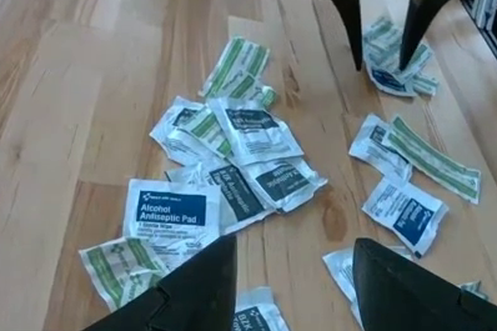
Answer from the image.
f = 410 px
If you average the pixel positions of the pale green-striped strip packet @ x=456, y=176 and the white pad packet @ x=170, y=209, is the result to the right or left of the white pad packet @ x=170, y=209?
right

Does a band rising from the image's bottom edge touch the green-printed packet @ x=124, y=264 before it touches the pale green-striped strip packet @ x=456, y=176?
yes

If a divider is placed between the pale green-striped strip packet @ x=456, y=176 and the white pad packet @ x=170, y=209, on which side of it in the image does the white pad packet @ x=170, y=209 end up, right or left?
left

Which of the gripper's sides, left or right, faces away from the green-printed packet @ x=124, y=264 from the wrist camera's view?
right

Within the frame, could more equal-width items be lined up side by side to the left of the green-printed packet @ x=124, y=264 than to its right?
no

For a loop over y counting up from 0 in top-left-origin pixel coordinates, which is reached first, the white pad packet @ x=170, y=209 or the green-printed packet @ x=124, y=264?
the white pad packet

